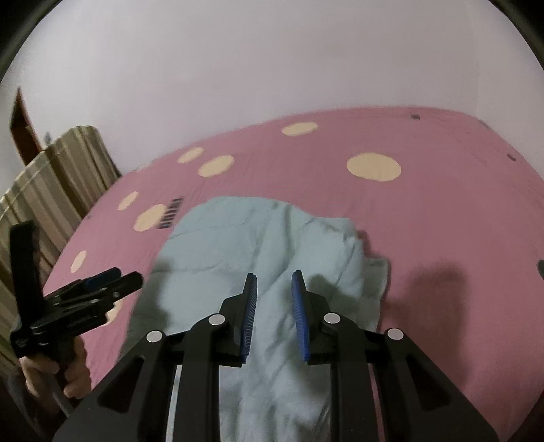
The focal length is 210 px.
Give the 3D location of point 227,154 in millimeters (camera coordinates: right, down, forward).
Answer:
(-142, -226, 607)

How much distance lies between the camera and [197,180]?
54.7cm

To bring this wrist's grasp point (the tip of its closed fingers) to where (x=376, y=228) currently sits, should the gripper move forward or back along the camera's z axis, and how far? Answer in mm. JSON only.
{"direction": "forward", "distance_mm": 148}

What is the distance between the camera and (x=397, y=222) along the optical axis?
0.898 ft

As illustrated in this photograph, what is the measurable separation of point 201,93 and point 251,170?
51.6cm

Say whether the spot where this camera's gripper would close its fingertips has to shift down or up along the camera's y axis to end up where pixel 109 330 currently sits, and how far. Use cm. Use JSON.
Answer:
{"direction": "down", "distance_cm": 15.4}

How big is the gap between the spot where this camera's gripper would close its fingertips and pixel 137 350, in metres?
0.091

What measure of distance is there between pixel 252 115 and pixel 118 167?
931mm

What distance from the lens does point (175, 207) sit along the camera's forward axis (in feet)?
1.575

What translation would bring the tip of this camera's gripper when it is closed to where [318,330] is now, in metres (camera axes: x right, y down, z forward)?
(0.017, 0.005, -0.054)

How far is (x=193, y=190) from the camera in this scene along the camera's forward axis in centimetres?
50.9

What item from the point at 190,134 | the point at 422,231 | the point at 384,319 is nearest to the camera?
the point at 384,319

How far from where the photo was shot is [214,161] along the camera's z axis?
1.961 ft

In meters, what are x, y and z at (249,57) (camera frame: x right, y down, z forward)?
(-0.090, -0.626, 0.571)

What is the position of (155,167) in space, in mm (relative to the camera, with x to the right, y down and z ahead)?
(-536, -271, 804)

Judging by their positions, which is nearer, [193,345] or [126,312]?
[193,345]

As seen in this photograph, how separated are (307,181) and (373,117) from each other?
0.405 meters

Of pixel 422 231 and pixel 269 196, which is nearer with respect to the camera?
pixel 422 231

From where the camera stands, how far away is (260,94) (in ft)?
2.227

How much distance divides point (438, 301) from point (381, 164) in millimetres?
302

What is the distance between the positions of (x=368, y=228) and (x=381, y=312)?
129mm

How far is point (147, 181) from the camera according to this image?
0.708 m

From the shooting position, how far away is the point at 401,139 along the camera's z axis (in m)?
0.429

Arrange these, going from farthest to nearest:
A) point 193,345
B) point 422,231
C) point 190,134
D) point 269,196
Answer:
point 190,134 > point 269,196 > point 422,231 > point 193,345

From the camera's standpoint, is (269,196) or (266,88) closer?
(269,196)

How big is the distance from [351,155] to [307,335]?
441 mm

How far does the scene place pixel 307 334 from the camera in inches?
2.83
